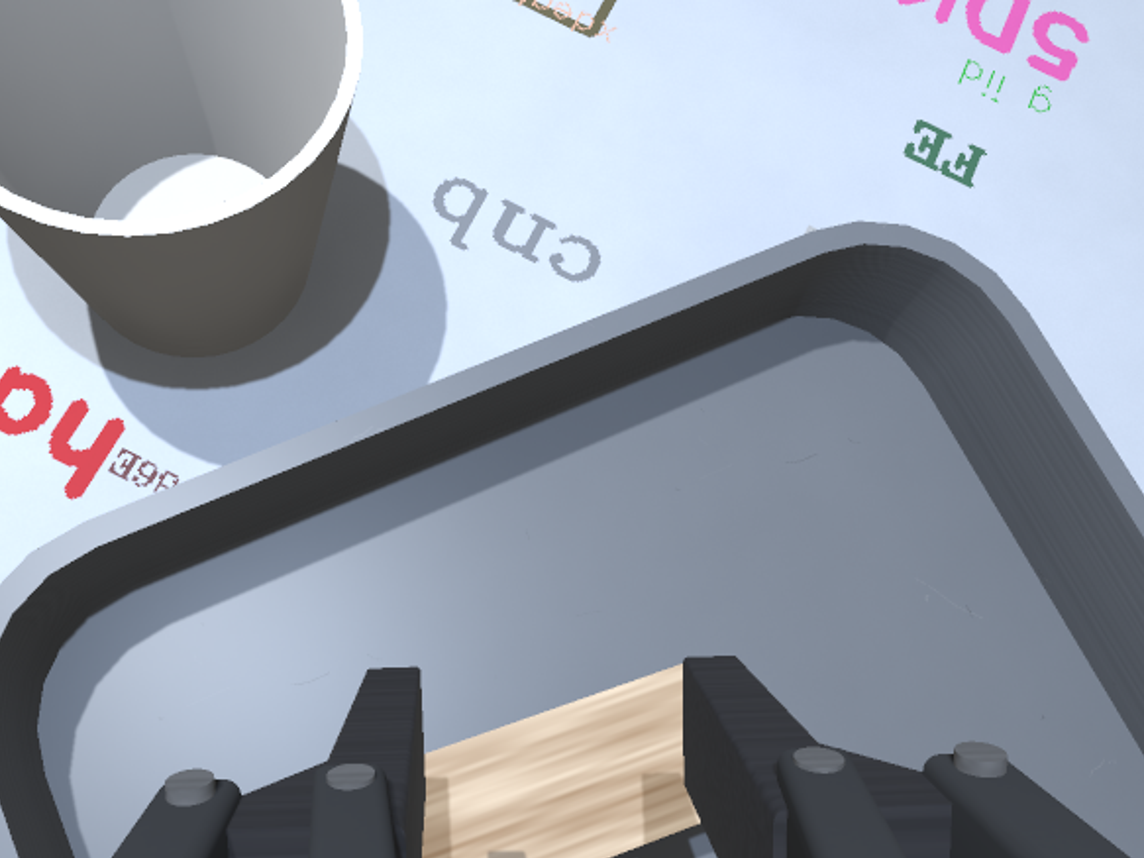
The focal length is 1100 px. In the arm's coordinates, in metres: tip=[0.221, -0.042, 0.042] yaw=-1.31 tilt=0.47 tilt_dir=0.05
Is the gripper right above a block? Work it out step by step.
Block: at (552, 796)
Where the gripper would land: (475, 755)
Gap right in the picture ≈ 0.016 m
Gap up in the picture ≈ -0.009 m
Picture right, in the arm's axes = (cos(yaw), sin(yaw)) = (cos(-1.31), sin(-1.31)) = (0.258, -0.966)
Picture up, in the arm's axes = (-sin(yaw), cos(yaw)) = (0.966, 0.258)
Move = gap right * picture right + gap up * picture up = 0.016 * (0.258, -0.966) + (-0.009) * (0.966, 0.258) = (-0.005, -0.018) m
Goal = tip + move = (0.221, -0.042) + (-0.005, -0.018) = (0.216, -0.060) m
Distance to move = sqrt((-0.005)^2 + (-0.018)^2) = 0.019 m
Lined up (within 0.02 m)? 0.019 < 0.02, so yes
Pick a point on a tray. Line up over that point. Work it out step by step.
Tray: at (628, 536)
Where the gripper would land: (475, 755)
Gap right in the picture ≈ 0.044 m
Gap up in the picture ≈ 0.052 m
Picture right, in the arm's axes = (cos(yaw), sin(yaw)) = (cos(-1.31), sin(-1.31)) = (0.258, -0.966)
Picture up, in the arm's axes = (-sin(yaw), cos(yaw)) = (0.966, 0.258)
Move = gap right * picture right + gap up * picture up = 0.044 * (0.258, -0.966) + 0.052 * (0.966, 0.258) = (0.062, -0.029) m
Goal = tip + move = (0.221, -0.042) + (0.062, -0.029) = (0.283, -0.071) m
Distance to move = sqrt(0.062^2 + (-0.029)^2) = 0.068 m
Already lined up (within 0.02 m)? 0.068 >= 0.02, so no
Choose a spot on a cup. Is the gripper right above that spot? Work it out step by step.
Cup: at (146, 146)
Where the gripper would land: (475, 755)
Gap right in the picture ≈ -0.079 m
Gap up in the picture ≈ 0.157 m
Picture right, in the arm's axes = (cos(yaw), sin(yaw)) = (cos(-1.31), sin(-1.31)) = (0.258, -0.966)
Picture up, in the arm's axes = (-sin(yaw), cos(yaw)) = (0.966, 0.258)
Move = gap right * picture right + gap up * picture up = -0.079 * (0.258, -0.966) + 0.157 * (0.966, 0.258) = (0.131, 0.117) m
Goal = tip + move = (0.221, -0.042) + (0.131, 0.117) = (0.352, 0.075) m
Distance to move = sqrt(0.131^2 + 0.117^2) = 0.176 m
Lined up (within 0.02 m)? 0.176 >= 0.02, so no
